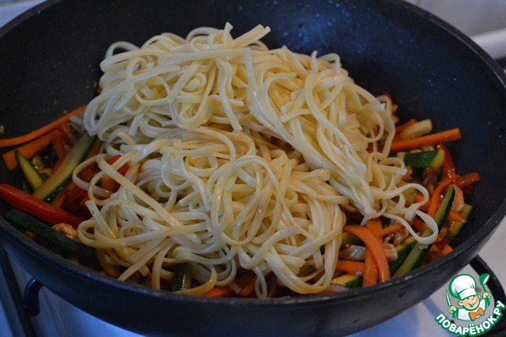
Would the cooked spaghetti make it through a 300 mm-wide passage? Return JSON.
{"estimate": true}
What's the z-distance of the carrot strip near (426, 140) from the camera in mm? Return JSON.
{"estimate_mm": 487}
